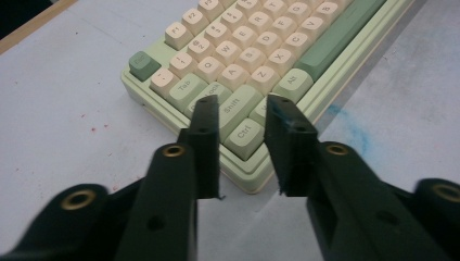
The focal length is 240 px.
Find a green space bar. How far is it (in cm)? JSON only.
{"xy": [317, 59], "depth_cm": 15.3}
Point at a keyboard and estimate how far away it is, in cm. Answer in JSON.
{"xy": [244, 49], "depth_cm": 17.5}
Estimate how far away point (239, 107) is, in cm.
14.6
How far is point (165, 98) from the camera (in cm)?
16.8
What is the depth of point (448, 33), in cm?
17.5
